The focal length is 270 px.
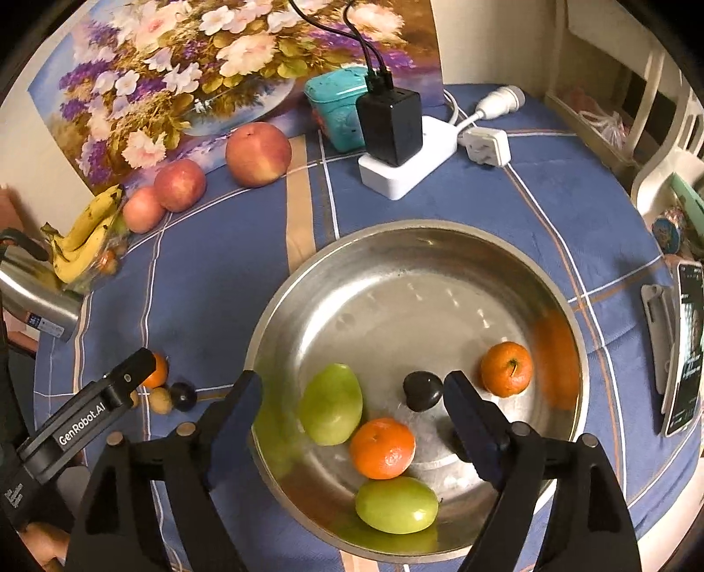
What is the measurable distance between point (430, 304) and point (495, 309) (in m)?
0.05

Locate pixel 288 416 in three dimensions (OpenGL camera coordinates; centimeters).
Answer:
(-4.4, -8.1, -17.6)

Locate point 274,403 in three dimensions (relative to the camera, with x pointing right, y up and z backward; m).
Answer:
(-0.053, -0.071, -0.174)

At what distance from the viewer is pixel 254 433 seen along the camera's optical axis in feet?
0.50

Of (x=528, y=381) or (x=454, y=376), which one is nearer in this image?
(x=454, y=376)

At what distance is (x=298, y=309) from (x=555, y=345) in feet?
0.61

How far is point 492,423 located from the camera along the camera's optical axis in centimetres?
7.2

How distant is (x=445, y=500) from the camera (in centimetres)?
13.8

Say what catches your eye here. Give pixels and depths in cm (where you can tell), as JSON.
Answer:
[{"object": "dark plum", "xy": [422, 390], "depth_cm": 15.4}, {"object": "charger block", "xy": [390, 125], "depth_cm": 17.3}, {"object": "steel bowl", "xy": [396, 229], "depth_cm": 18.7}, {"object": "phone", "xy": [681, 352]}]

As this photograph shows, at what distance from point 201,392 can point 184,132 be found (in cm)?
33.8

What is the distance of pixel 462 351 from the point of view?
0.581 feet

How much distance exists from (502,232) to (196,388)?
30.3 cm

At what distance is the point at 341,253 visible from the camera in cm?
19.2

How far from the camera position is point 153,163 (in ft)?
0.94

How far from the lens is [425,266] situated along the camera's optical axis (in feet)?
0.65

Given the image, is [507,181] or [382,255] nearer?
[382,255]

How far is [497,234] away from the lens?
7.98 inches

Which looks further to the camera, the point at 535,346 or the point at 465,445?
the point at 535,346
